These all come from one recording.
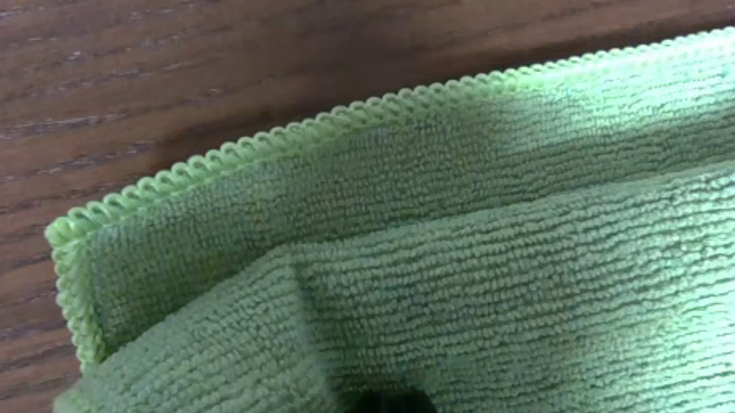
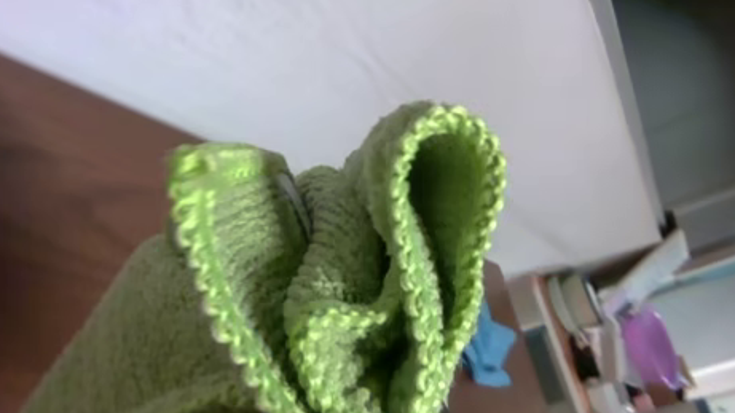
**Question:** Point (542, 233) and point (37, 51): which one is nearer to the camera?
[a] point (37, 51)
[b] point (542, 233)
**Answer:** a

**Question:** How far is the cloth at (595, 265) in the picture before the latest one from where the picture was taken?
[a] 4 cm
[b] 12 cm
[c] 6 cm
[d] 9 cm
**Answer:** d

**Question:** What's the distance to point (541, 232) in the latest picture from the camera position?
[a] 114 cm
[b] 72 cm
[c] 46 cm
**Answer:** a

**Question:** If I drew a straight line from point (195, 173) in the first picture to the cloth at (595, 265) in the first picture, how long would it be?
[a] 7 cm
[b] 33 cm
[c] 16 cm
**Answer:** a

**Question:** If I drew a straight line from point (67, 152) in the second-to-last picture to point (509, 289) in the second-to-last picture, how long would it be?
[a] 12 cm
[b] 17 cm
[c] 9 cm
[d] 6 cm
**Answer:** c

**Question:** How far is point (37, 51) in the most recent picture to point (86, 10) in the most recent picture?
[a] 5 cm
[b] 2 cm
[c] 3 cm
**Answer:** a

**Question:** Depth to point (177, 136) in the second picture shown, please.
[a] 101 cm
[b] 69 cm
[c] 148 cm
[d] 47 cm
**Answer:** d

